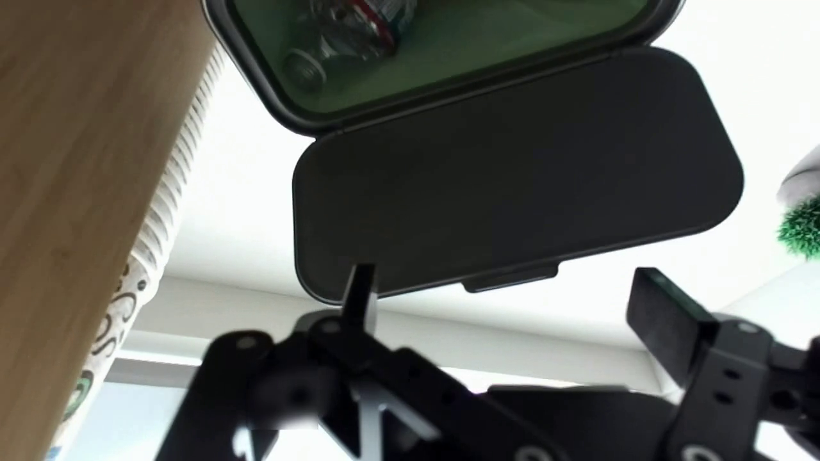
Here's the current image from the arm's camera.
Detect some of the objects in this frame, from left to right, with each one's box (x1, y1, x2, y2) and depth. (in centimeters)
1. black rectangular bin: [205, 0, 743, 303]; 24.3 cm
2. crushed plastic bottle: [283, 0, 417, 92]; 28.8 cm

